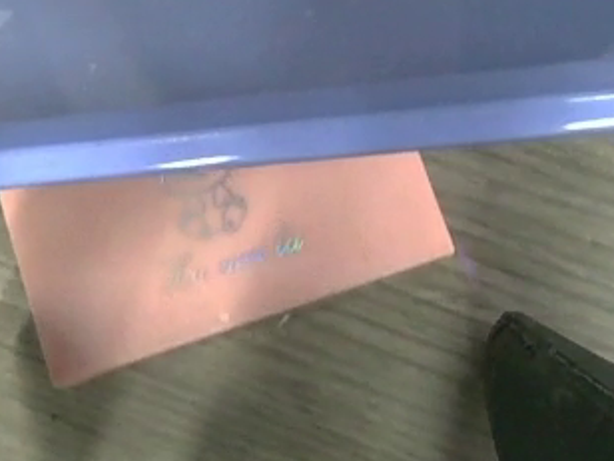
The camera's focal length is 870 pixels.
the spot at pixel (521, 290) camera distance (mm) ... 155
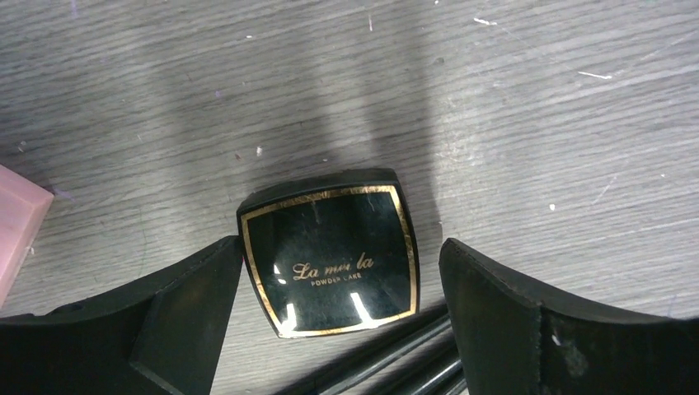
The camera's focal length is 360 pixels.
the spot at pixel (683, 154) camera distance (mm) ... 143
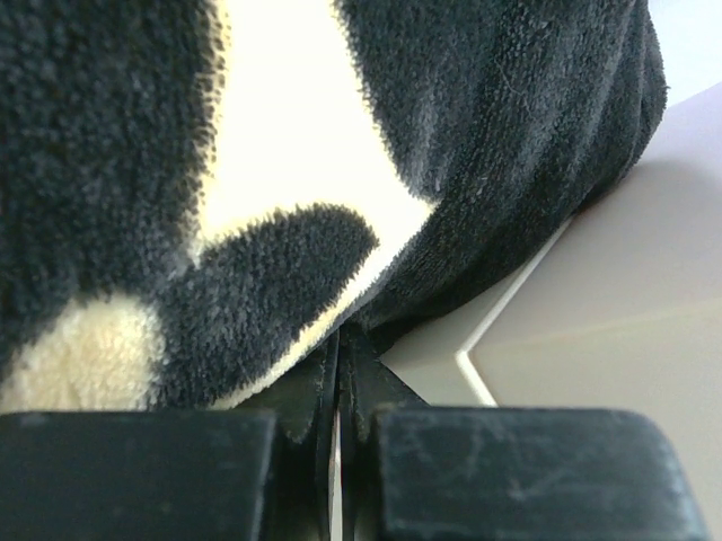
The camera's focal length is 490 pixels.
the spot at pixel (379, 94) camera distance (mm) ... 73
